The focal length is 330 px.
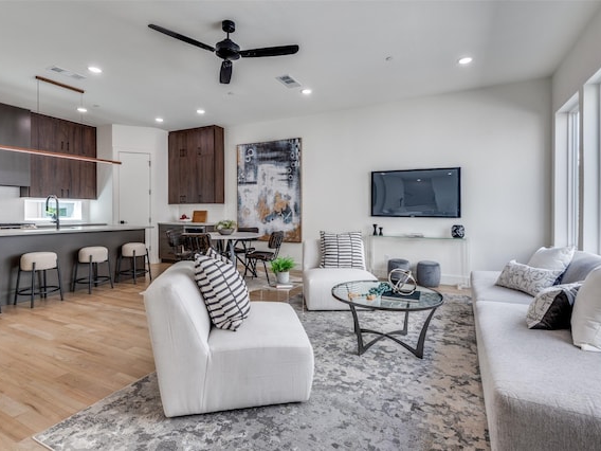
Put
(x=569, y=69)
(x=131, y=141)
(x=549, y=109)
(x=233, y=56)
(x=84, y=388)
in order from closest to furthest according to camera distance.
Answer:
(x=84, y=388) < (x=233, y=56) < (x=569, y=69) < (x=549, y=109) < (x=131, y=141)

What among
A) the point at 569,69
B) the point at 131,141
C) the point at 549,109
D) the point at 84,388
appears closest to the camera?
the point at 84,388

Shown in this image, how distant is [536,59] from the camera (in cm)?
401

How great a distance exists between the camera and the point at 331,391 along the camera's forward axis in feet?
6.76

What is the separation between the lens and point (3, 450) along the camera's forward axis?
154 cm

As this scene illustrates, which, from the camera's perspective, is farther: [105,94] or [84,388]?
[105,94]

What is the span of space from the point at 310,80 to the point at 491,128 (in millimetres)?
2692

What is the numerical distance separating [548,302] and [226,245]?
4.10 m

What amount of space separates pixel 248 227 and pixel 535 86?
5.09 m

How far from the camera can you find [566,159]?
14.4 ft

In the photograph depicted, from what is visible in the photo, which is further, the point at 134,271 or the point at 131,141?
the point at 131,141

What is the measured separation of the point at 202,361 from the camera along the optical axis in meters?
1.73

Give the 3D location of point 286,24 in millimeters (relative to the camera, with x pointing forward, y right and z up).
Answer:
(3199, -141, 1923)

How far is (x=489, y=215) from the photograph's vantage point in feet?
16.2

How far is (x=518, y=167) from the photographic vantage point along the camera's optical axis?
15.6 feet

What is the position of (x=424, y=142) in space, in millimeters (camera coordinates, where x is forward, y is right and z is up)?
(5306, 1944, 1303)

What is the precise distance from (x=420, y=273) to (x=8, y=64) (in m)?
6.06

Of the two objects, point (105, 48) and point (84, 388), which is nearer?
point (84, 388)

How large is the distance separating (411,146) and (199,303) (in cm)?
453

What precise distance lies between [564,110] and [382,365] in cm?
406

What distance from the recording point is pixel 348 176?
19.3ft

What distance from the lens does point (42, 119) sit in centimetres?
598

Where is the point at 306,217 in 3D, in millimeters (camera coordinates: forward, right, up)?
(6245, 100, 147)
